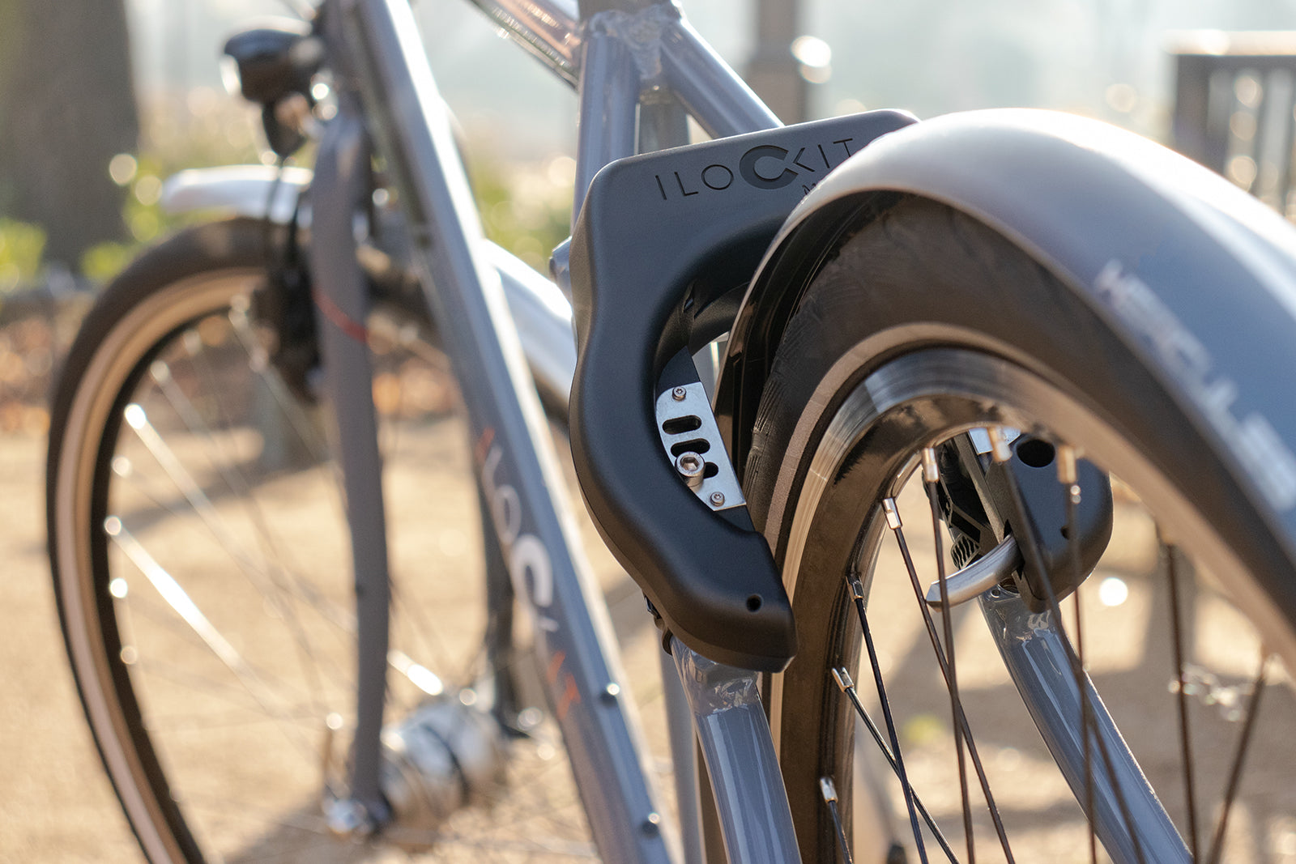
### I'd like the real length of the silver bracket plate, please.
A. 3.9 inches B. 5.8 inches C. 2.7 inches D. 1.8 inches
D

